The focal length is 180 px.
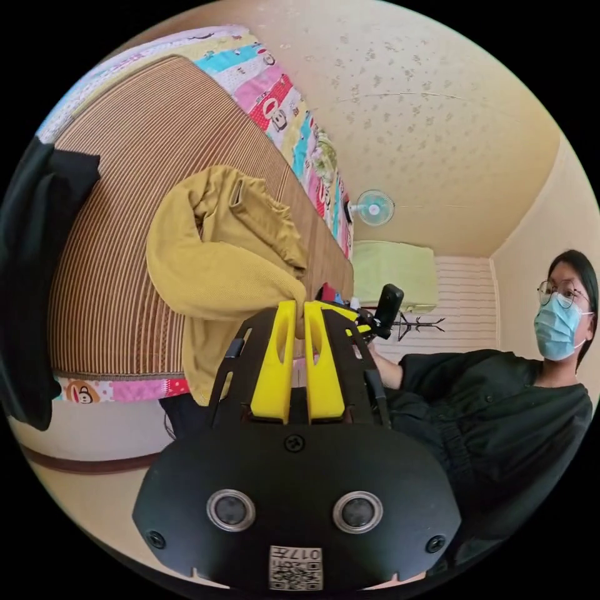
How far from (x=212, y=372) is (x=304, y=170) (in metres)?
1.099

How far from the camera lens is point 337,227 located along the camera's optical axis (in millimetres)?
1375

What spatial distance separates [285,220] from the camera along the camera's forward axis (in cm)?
69.4

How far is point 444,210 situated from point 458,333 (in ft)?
6.159

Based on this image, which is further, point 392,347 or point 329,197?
point 392,347

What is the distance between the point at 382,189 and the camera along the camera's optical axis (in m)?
1.564

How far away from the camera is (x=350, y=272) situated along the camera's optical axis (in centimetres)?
169.2

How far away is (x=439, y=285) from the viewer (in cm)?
243.0

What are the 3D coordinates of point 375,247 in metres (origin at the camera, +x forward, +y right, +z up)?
(2.494, 1.098, 0.891)

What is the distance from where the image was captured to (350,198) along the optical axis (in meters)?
1.775

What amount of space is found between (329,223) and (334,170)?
49.3cm

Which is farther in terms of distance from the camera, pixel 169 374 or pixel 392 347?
pixel 392 347

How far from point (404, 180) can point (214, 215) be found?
192.8cm

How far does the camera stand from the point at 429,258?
2.292 meters

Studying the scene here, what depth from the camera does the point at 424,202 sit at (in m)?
1.572

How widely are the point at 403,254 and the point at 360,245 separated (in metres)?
0.682

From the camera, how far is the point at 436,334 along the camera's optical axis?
232.6cm

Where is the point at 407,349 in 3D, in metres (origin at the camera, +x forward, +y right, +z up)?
(2.486, 1.666, -0.714)

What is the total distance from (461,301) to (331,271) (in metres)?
2.619

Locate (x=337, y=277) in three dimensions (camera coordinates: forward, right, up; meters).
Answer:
(1.345, 0.259, 0.218)

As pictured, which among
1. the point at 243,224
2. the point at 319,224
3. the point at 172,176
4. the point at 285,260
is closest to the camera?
the point at 172,176

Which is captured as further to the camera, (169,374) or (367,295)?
(367,295)

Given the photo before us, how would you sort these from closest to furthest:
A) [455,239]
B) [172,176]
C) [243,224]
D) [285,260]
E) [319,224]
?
1. [172,176]
2. [243,224]
3. [285,260]
4. [319,224]
5. [455,239]
